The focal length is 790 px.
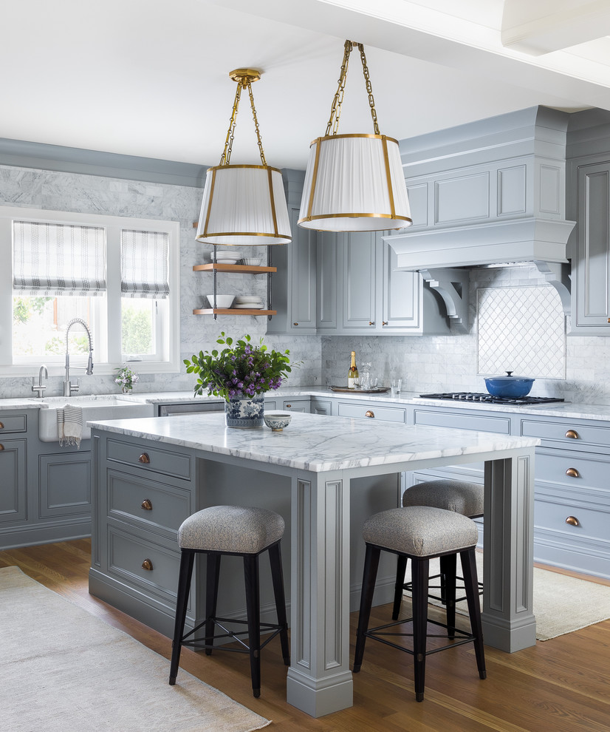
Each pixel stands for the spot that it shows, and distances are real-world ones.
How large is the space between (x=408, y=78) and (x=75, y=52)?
5.55 ft

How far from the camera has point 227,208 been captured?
3574mm

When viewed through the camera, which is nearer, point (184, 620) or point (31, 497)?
point (184, 620)

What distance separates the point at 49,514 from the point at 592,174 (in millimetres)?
4028

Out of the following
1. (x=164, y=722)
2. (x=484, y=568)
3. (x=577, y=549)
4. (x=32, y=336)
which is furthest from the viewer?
(x=32, y=336)

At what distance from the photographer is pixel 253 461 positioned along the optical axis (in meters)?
3.00

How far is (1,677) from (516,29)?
3177mm

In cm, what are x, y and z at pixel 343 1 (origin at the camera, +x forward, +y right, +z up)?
(267, 13, 123)

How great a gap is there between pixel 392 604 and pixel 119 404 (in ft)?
8.06

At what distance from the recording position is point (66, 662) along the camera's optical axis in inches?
126

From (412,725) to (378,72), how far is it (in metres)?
3.05

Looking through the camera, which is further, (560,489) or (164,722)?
(560,489)

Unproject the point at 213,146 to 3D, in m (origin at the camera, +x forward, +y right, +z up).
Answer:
(5.67, -0.66, 1.57)

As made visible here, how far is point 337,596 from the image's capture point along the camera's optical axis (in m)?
2.77

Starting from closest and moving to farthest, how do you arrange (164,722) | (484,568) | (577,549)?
(164,722) < (484,568) < (577,549)

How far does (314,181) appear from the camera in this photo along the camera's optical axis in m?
3.08

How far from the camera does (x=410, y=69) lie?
13.2 feet

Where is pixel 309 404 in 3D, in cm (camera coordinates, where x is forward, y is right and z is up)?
(629, 3, -30)

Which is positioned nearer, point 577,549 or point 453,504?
point 453,504

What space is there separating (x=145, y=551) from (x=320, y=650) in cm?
126

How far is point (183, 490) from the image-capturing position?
11.3 ft

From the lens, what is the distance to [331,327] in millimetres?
6613

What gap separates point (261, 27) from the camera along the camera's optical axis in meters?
3.55
